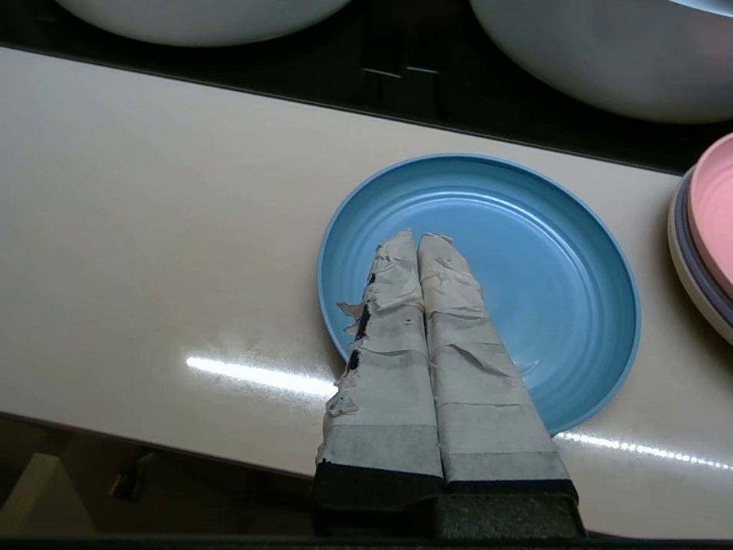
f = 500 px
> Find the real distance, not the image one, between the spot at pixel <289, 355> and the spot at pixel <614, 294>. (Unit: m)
Approximately 0.208 meters.
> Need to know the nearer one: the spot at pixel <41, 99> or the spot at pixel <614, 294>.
The spot at pixel <614, 294>.
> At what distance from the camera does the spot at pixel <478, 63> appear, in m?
Approximately 0.439 meters.
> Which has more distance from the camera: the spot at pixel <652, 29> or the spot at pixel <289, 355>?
The spot at pixel <652, 29>.
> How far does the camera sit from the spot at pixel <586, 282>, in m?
Approximately 0.323 meters.
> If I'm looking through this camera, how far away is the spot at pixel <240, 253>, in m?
Approximately 0.325 meters.
